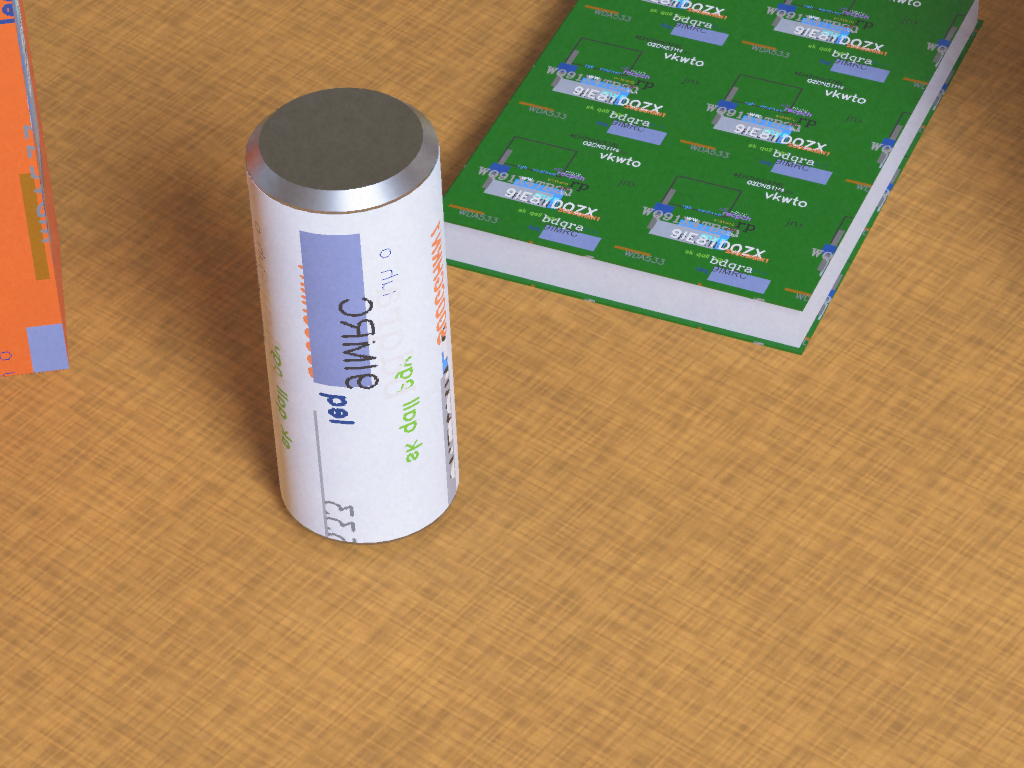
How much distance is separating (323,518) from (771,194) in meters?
0.19

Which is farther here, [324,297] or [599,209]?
[599,209]

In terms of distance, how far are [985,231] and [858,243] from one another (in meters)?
0.04

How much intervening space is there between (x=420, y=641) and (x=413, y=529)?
0.04 m

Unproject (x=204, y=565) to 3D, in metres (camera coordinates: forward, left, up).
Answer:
(1.054, 0.090, -0.053)

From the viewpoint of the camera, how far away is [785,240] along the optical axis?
112.4cm

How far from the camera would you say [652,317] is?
1128 millimetres

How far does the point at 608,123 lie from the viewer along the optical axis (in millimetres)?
1171

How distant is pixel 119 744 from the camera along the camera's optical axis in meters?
1.00

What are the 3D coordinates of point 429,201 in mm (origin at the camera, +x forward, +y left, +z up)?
(984, 22, 50)

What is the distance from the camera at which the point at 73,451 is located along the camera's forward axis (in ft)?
3.58

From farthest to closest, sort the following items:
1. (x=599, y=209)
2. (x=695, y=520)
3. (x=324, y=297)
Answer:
(x=599, y=209) > (x=695, y=520) > (x=324, y=297)

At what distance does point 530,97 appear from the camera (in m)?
1.18

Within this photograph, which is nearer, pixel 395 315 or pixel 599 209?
pixel 395 315

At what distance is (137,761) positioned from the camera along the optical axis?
1.00 metres

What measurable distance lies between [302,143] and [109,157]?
0.23 m

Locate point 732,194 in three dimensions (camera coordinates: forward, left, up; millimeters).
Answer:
(1142, -70, 60)

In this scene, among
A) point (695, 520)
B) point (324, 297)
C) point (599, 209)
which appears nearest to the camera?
point (324, 297)

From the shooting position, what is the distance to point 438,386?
1.03 metres

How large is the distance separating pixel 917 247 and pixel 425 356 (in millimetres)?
206

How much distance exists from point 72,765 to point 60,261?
0.694 feet

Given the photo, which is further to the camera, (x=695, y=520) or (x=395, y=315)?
(x=695, y=520)

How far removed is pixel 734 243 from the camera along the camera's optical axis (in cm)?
112.4
